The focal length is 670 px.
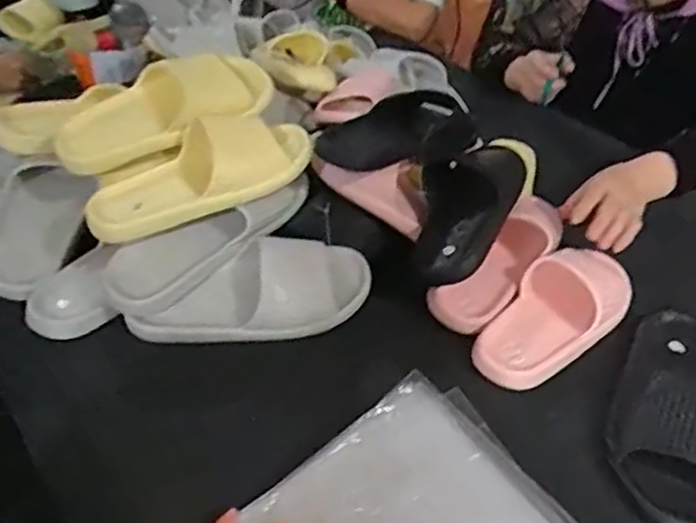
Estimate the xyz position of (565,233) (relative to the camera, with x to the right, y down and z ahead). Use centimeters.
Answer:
(27.0, -3.4, 83.2)

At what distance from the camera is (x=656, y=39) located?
1.136m

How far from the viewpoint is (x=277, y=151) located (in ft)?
2.427

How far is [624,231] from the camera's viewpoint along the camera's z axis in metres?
0.789

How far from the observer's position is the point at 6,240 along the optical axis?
0.883m

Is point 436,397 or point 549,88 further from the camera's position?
point 549,88

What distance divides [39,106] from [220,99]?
0.859 ft

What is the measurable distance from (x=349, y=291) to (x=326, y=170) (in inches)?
5.92

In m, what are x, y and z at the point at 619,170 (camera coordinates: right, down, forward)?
(0.343, -0.115, 0.850)

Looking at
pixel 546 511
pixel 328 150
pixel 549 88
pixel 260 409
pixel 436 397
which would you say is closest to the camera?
pixel 546 511

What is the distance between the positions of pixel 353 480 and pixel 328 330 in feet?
0.705

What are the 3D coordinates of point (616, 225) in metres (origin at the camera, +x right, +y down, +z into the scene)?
(0.313, -0.042, 0.786)

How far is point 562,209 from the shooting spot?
0.829 metres

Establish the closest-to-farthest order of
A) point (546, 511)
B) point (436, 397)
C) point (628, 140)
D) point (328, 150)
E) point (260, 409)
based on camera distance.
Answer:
1. point (546, 511)
2. point (436, 397)
3. point (260, 409)
4. point (328, 150)
5. point (628, 140)

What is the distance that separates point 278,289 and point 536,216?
0.349 metres

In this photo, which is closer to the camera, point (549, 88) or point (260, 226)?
point (260, 226)

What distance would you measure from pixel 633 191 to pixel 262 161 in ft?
1.485

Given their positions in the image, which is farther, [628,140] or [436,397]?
[628,140]

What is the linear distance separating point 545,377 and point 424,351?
0.127m

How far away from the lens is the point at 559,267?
0.758 metres

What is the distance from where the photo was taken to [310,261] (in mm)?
747

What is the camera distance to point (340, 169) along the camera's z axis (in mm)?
799

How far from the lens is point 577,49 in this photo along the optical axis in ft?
4.219
